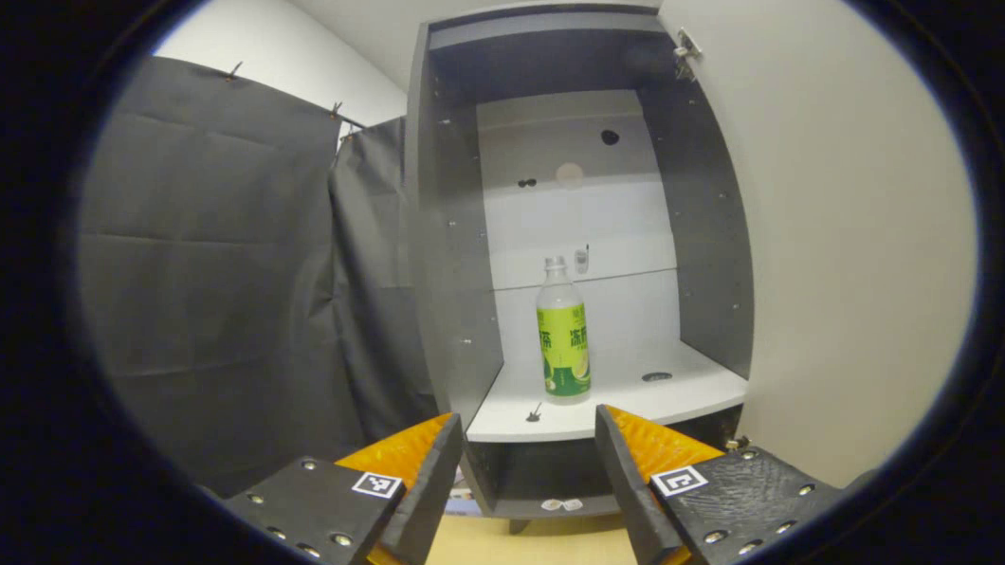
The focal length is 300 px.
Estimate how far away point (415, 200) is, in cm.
30.4
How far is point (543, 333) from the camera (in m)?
0.394
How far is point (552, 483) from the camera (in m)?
0.381
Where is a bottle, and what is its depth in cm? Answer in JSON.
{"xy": [561, 303], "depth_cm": 38.6}
